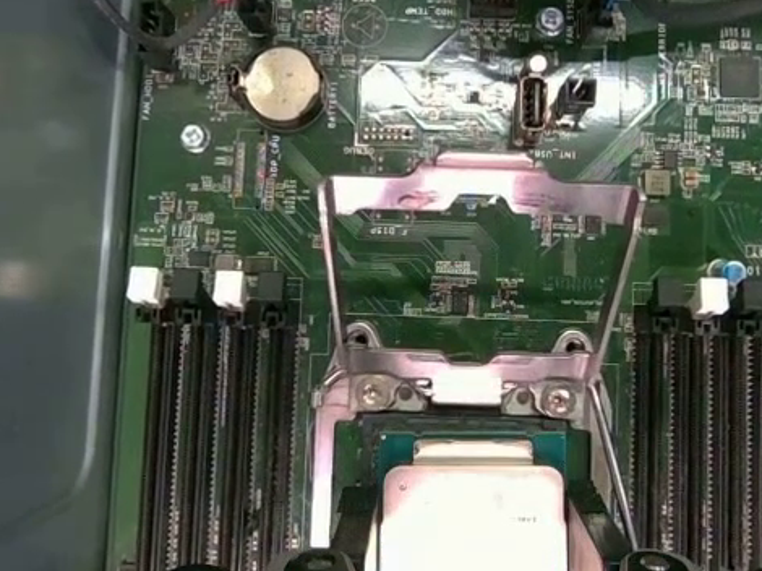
How wide is the chip at <738, 70>, for grasping purposes? Answer in a sentence. Answer: I'd put it at 1.1 cm.
How far from the camera would you say the chip at <738, 70> is? Tell me briefly. Answer: 17.3 cm.
